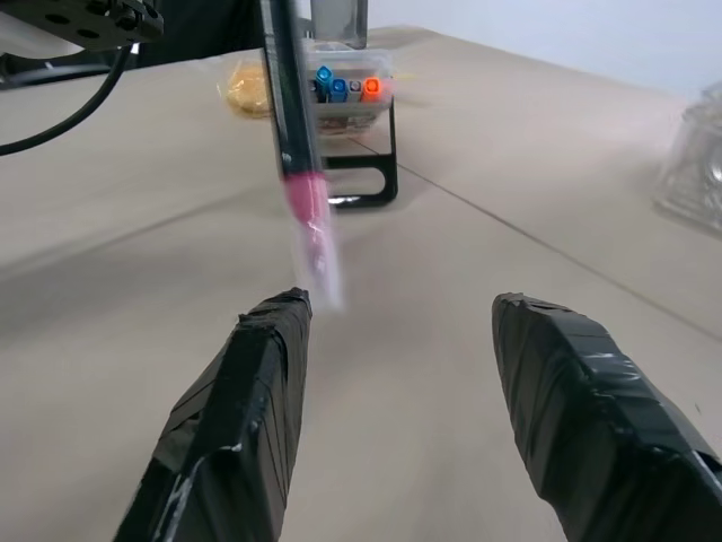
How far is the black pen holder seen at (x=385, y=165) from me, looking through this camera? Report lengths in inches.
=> 12.0 in
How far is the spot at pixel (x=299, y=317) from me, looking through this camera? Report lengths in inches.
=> 3.9 in
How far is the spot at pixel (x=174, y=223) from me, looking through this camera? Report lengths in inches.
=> 11.7 in
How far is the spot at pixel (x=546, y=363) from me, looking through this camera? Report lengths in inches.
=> 2.8 in
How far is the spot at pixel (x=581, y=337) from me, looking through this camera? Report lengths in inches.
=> 2.8 in
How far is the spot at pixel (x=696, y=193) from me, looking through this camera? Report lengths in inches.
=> 12.0 in
